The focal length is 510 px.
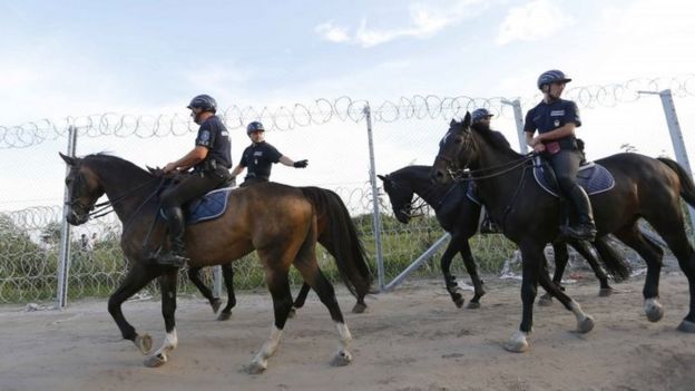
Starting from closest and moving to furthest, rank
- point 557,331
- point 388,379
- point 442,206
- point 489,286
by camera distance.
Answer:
point 388,379, point 557,331, point 442,206, point 489,286

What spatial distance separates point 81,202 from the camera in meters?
5.85

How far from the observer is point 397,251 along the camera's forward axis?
33.9 feet

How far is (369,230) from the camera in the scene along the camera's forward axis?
1020 centimetres

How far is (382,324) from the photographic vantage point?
6.63 meters

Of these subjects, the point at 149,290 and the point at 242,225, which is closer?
the point at 242,225

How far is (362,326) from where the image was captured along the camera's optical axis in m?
6.58

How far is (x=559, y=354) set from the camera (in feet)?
16.5

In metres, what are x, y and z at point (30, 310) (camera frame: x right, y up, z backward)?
(-5.59, -2.02, -8.95)

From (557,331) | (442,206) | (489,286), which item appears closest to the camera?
(557,331)

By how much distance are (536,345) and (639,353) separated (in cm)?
95

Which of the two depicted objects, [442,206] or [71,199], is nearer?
[71,199]

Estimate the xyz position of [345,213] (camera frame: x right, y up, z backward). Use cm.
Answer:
(-2, -21, -588)

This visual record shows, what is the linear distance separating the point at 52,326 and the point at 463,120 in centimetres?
656

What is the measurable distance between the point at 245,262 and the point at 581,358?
6995 millimetres

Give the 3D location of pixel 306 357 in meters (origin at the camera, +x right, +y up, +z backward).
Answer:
(-0.43, -1.72, -5.39)

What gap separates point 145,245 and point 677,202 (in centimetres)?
603

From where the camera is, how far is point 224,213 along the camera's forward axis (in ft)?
17.7

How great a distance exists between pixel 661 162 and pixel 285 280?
4.73 meters

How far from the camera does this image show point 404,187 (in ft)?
28.3

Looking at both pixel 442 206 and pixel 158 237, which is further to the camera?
pixel 442 206

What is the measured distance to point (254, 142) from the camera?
8039 millimetres

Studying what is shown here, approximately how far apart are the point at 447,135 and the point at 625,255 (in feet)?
22.5
